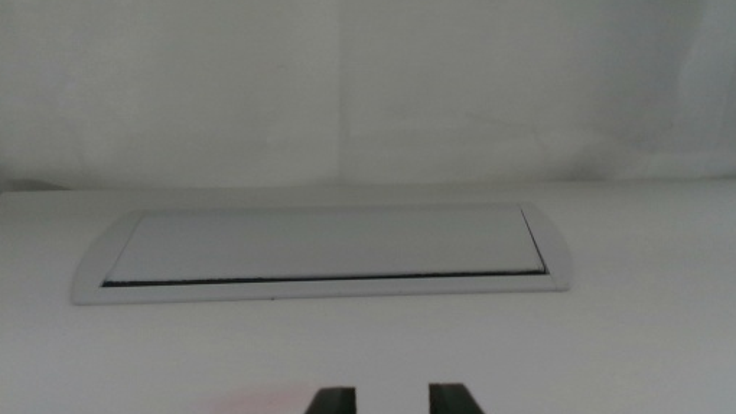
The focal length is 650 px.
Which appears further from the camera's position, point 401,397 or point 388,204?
point 388,204

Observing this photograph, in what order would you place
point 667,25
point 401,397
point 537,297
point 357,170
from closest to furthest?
point 401,397 < point 537,297 < point 667,25 < point 357,170

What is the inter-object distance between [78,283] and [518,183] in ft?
1.15

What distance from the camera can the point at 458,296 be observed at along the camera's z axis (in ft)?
1.39

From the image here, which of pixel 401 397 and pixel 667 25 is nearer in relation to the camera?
pixel 401 397

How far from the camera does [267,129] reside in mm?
540

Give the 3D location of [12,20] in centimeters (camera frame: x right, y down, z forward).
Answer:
(-26.1, -13.7, 49.6)

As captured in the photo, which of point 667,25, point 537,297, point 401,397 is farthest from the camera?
point 667,25

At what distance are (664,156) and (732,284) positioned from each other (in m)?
0.16

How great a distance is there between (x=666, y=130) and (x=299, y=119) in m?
0.31

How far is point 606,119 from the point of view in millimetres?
535

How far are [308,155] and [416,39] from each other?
13.4 centimetres

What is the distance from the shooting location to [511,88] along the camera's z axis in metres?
0.52

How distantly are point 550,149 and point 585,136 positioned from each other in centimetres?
3.0

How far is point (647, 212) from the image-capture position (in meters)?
0.52

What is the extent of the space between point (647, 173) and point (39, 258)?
0.49 metres

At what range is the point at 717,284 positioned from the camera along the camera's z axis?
43.1 centimetres

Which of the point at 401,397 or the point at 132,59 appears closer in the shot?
the point at 401,397

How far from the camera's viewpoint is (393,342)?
38.8 centimetres

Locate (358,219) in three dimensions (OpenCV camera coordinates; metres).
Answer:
(-0.007, 0.010, 0.512)

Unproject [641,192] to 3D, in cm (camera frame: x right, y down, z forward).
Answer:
(23.3, -1.2, 54.7)

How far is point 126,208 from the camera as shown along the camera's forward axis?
1.778ft

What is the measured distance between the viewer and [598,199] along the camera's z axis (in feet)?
1.77
